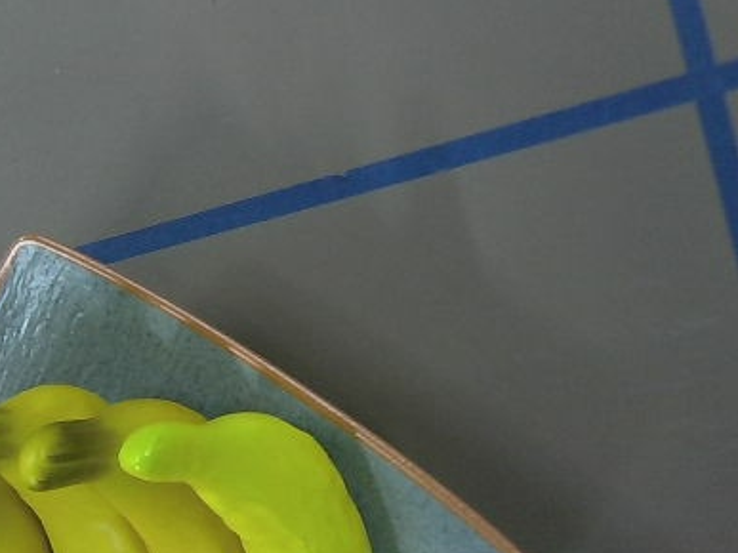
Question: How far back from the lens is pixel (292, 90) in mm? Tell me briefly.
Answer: The distance between the lens and pixel (292, 90) is 340 millimeters.

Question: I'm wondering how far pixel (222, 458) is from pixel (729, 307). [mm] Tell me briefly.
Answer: The distance of pixel (729, 307) from pixel (222, 458) is about 191 millimeters.

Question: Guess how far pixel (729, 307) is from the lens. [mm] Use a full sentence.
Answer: In this image, the depth of pixel (729, 307) is roughly 328 millimeters.

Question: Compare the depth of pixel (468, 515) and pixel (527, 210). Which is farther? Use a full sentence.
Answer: Comparing how far pixel (468, 515) and pixel (527, 210) are from the camera, the farther is pixel (527, 210).

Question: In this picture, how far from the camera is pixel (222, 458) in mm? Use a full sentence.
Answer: Relative to the camera, pixel (222, 458) sits at a depth of 251 millimeters.

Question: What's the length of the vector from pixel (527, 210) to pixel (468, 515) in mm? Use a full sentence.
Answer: The direct distance between pixel (527, 210) and pixel (468, 515) works out to 115 millimeters.

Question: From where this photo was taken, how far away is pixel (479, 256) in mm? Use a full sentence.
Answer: As far as I can tell, pixel (479, 256) is 337 millimeters from the camera.

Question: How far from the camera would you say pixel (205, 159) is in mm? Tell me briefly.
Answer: Pixel (205, 159) appears at a camera distance of 347 millimeters.

